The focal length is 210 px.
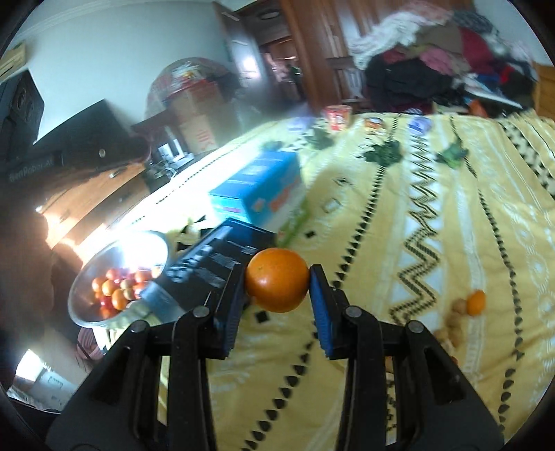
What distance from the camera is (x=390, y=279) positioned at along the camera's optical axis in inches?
11.48

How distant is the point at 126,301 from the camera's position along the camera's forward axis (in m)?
0.307

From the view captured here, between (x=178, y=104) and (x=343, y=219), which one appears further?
(x=178, y=104)

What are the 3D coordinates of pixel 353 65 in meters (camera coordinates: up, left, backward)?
(1.380, -0.711, -1.429)

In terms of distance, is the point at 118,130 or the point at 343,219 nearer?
the point at 343,219

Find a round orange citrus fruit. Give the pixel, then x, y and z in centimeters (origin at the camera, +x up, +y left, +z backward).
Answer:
(276, 279), at (-3.0, -0.2, -10.5)

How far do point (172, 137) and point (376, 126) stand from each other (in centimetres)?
171.9

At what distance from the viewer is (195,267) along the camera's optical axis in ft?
0.850

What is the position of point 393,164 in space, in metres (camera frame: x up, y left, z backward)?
(0.172, -0.369, -0.565)

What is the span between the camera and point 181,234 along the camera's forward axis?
528 millimetres

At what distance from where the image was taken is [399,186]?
466 millimetres

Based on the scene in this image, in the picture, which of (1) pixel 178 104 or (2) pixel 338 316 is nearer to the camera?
(2) pixel 338 316

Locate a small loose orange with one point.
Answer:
[475, 303]

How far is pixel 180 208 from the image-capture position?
660mm

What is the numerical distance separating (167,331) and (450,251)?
40.9 cm

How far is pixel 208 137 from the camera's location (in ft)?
5.499

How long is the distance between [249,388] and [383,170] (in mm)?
597

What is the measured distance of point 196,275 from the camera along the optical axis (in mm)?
249

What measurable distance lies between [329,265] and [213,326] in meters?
0.297
